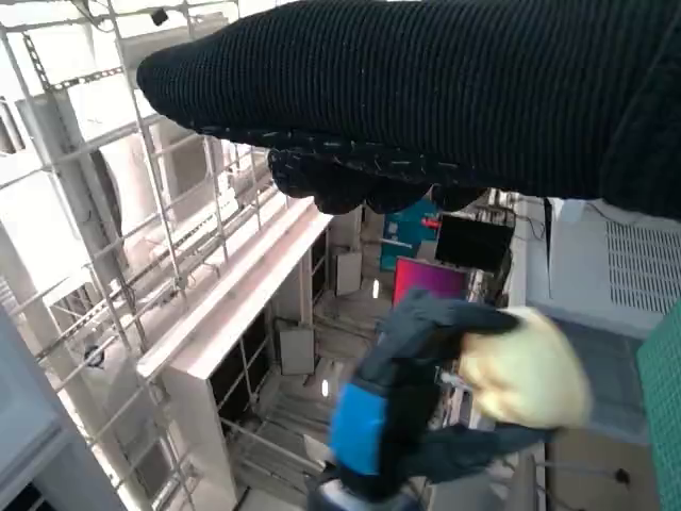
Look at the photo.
Input: Taking depth into account, what's the distance between the roll at <527, 373> and the surface at <471, 86>?
Output: About 0.140m
Input: Tell me which of the surface at <408, 331> and the surface at <471, 86> is more distant from the lens.
Output: The surface at <408, 331>
Input: Tell me how far into the scene the roll at <527, 373> sits, measured from the camera.
Output: About 0.193m
Input: Does the surface at <497, 85> sit beyond the 0.06m mark from the camera? Answer yes or no.
Output: Yes
Input: I want to know how far the surface at <461, 315> is from the camera.
Output: About 0.207m
Input: Of the surface at <441, 451> and the surface at <375, 35>, which one is farther from the camera?
Output: The surface at <441, 451>
